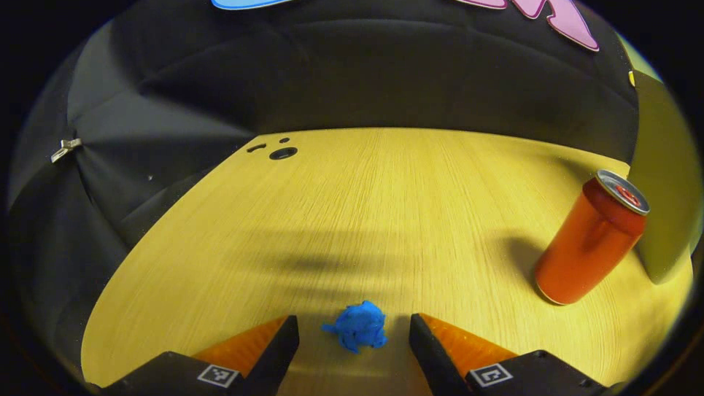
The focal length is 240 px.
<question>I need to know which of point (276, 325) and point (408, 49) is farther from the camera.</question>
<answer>Point (408, 49).</answer>
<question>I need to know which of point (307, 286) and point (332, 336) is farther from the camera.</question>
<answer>Point (307, 286).</answer>
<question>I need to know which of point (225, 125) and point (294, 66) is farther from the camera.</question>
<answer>Point (225, 125).</answer>
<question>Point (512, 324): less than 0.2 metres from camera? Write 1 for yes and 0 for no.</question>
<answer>1</answer>
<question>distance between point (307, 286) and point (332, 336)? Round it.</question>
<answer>0.05 metres.</answer>
